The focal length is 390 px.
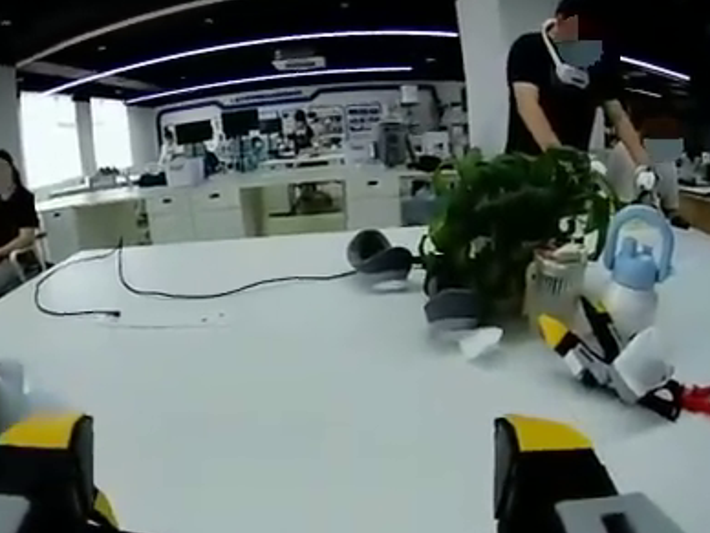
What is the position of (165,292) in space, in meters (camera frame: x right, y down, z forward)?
(-0.422, 0.061, 0.791)

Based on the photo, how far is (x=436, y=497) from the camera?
307mm

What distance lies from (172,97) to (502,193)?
18.795 feet

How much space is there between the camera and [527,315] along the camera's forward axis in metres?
0.581

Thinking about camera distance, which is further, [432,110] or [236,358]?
[432,110]

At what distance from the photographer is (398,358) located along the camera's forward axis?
53.7 cm

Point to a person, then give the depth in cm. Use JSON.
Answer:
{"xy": [564, 85], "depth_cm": 120.4}

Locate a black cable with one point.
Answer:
[171,295]

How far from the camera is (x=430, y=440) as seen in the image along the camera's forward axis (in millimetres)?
380

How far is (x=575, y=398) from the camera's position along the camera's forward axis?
41.0 cm

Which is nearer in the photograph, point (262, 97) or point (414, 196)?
point (414, 196)

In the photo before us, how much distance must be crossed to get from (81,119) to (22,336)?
5.354 metres

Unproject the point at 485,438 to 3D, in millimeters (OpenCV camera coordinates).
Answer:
(147, 185, 373)

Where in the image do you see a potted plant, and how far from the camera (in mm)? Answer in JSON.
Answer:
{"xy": [509, 222], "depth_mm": 553}

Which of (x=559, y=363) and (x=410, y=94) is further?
(x=410, y=94)

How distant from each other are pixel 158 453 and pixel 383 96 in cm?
523.5

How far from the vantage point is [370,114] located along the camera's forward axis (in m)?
4.919

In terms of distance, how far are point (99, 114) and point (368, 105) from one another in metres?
3.891

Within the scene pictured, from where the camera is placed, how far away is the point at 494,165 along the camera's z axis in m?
0.610

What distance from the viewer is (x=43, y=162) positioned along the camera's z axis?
3645 mm
